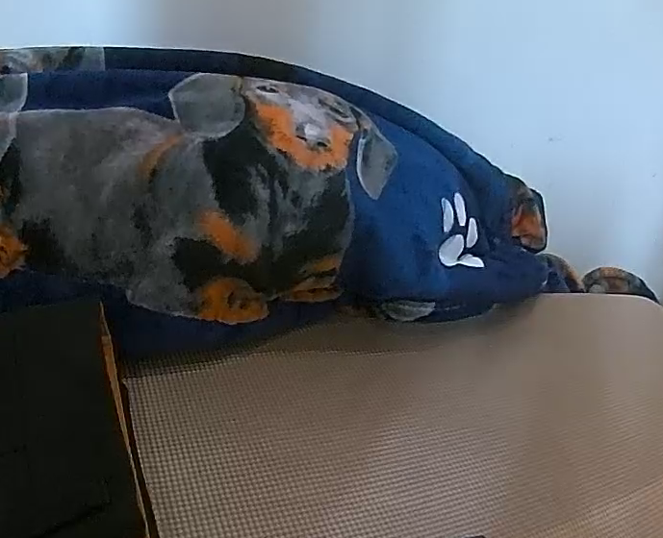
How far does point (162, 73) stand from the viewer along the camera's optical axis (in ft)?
1.25

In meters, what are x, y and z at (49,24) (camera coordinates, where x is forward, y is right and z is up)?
(0.379, -0.195, 0.191)

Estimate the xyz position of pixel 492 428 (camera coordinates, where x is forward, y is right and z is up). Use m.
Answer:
(0.366, 0.107, -0.099)

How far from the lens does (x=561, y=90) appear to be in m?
0.57

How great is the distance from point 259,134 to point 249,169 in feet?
0.10

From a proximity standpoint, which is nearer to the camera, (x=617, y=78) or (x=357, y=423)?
(x=357, y=423)

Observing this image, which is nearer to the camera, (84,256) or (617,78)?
(84,256)

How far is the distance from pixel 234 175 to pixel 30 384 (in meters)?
0.16

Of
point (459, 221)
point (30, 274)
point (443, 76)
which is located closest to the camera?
point (30, 274)

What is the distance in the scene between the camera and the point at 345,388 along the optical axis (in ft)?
1.23

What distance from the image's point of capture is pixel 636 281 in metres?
0.64

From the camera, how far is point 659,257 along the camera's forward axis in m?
0.75

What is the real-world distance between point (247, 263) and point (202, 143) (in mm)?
76

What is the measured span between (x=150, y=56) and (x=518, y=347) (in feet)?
1.15

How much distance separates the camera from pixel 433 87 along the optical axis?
51.8cm

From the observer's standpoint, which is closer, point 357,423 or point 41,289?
point 41,289

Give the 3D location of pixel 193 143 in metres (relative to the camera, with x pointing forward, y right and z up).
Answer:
(0.335, -0.077, 0.075)

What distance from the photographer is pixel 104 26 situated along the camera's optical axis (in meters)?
0.40

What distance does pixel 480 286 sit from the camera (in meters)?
0.45

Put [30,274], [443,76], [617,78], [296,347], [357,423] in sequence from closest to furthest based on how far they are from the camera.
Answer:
[30,274], [357,423], [296,347], [443,76], [617,78]

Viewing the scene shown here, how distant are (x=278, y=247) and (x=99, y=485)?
7.20 inches

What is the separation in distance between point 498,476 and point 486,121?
0.35 meters

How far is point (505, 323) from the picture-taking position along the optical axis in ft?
1.60
